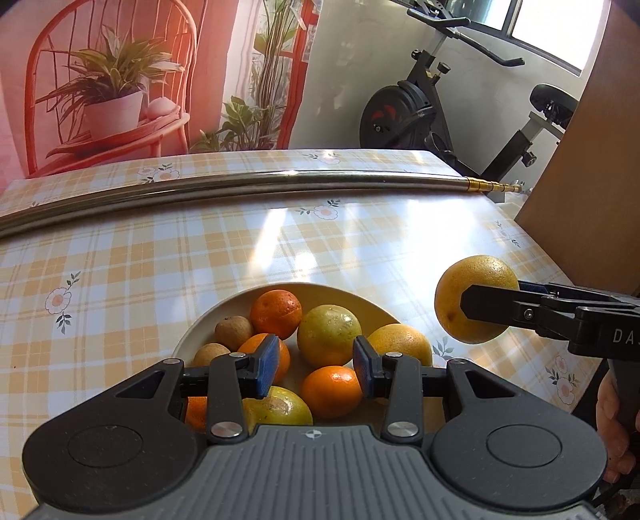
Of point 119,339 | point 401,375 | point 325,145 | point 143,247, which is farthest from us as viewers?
point 325,145

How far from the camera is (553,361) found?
0.899ft

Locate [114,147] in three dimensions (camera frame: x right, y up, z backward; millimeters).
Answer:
(-431, 269, -500)

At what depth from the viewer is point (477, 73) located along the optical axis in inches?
40.19

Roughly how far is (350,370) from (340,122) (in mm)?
1575

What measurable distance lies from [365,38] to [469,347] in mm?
1531

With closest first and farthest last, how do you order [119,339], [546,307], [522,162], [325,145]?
1. [546,307]
2. [119,339]
3. [522,162]
4. [325,145]

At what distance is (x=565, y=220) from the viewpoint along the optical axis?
430 millimetres

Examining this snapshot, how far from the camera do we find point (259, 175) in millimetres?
355

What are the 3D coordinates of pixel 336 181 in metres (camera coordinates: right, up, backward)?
(0.031, 0.124, -0.400)

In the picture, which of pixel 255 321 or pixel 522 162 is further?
pixel 522 162

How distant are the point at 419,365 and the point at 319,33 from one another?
149.4cm

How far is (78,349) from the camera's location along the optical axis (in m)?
0.18

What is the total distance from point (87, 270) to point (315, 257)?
0.24m

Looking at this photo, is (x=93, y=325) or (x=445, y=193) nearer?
(x=93, y=325)

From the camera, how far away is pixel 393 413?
6.7cm

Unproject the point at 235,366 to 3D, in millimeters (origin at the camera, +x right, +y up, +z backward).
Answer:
(-27, -32, -96)

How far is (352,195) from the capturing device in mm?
419

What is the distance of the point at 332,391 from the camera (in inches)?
7.04

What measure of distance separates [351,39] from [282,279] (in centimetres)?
144.9

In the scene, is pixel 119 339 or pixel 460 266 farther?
pixel 119 339

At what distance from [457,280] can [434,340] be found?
4.91 inches

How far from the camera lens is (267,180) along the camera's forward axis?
0.36 m
